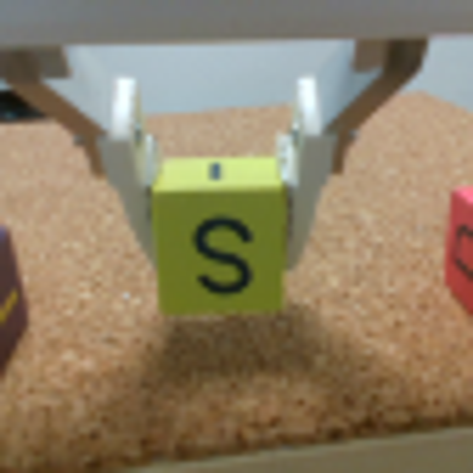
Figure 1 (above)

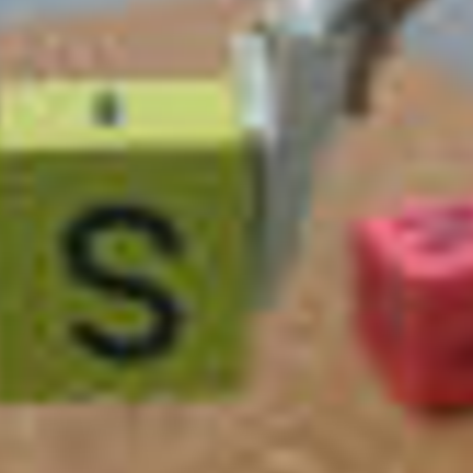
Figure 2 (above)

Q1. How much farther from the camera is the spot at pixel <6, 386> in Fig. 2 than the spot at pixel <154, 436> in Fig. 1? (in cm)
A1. 3.3 centimeters

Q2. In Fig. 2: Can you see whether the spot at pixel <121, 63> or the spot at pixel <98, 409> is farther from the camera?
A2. the spot at pixel <121, 63>

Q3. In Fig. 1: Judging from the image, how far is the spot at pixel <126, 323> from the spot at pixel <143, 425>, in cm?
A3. 5.0 centimeters

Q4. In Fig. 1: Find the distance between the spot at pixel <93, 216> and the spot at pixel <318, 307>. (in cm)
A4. 13.6 centimeters

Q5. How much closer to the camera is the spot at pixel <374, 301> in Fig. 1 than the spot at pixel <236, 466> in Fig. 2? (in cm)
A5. 5.9 centimeters

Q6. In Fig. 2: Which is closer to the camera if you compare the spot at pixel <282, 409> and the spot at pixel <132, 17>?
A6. the spot at pixel <282, 409>

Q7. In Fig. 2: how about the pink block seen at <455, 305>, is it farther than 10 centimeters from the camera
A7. yes

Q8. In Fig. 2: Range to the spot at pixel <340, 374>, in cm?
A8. 28.4 centimeters

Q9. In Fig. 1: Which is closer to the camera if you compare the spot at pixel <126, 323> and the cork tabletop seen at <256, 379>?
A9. the cork tabletop seen at <256, 379>

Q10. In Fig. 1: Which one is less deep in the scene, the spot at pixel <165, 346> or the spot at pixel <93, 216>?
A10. the spot at pixel <165, 346>

